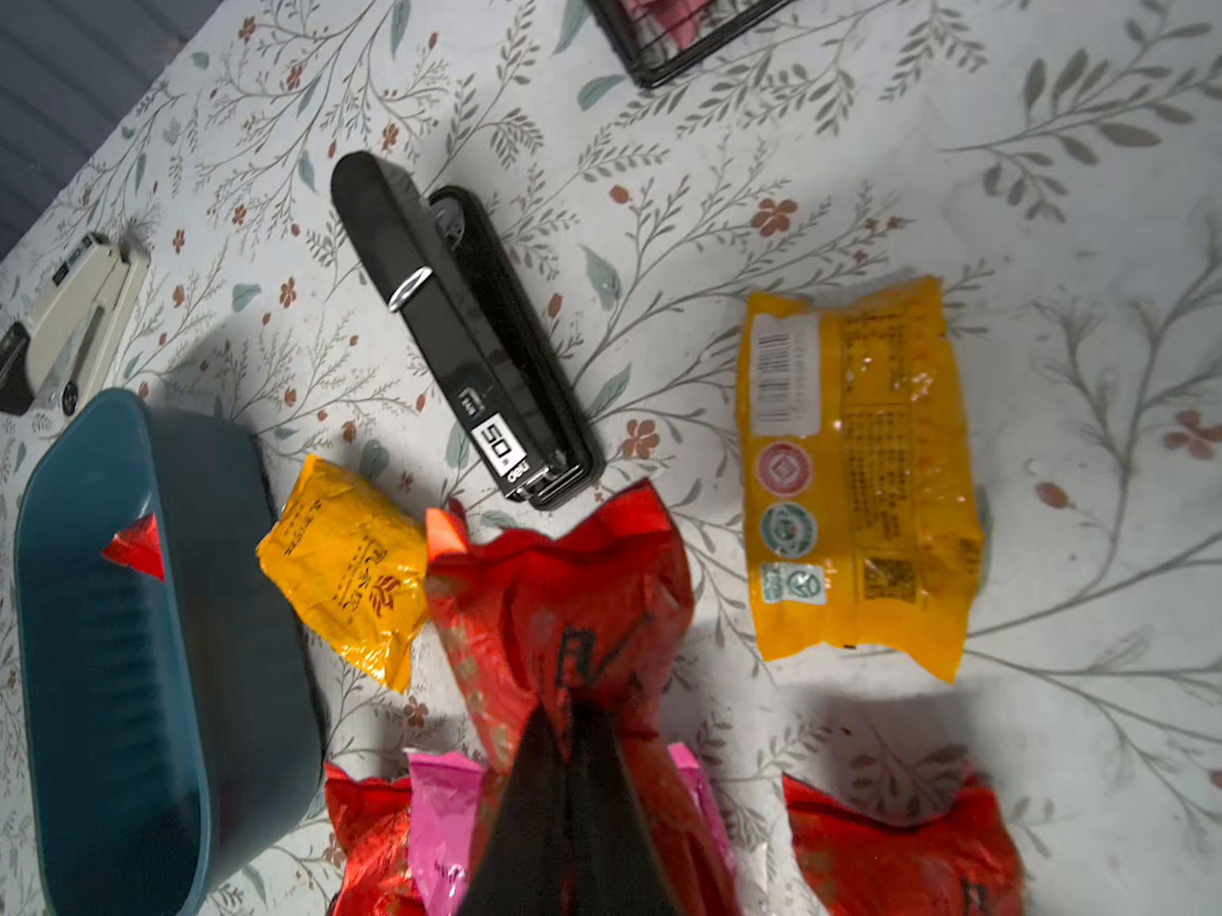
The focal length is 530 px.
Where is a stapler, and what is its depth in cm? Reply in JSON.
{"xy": [91, 293], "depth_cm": 38.8}
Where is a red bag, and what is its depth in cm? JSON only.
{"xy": [942, 868], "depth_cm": 13.3}
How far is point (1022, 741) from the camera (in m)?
0.16
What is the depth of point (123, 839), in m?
0.30
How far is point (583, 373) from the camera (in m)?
0.23
